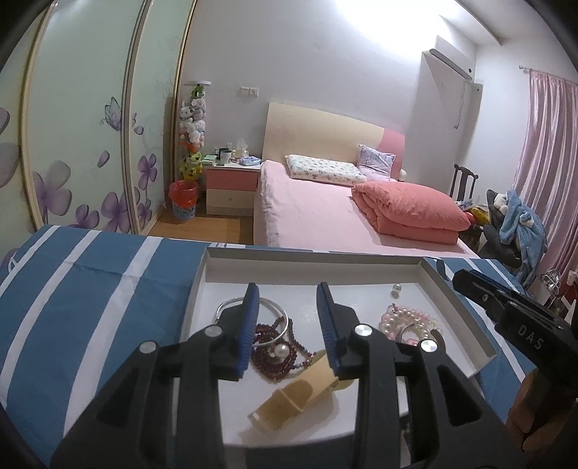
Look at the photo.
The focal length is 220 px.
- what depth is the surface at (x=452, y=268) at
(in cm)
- Approximately 35.9 cm
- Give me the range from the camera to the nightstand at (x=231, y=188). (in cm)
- Approximately 178.3 cm
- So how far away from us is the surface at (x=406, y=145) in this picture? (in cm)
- Approximately 210.5 cm
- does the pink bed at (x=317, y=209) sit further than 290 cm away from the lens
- No
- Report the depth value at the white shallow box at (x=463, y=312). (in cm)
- Approximately 21.4 cm
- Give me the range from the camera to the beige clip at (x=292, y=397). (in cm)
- Approximately 10.7 cm
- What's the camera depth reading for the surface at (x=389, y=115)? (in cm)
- Approximately 192.2 cm
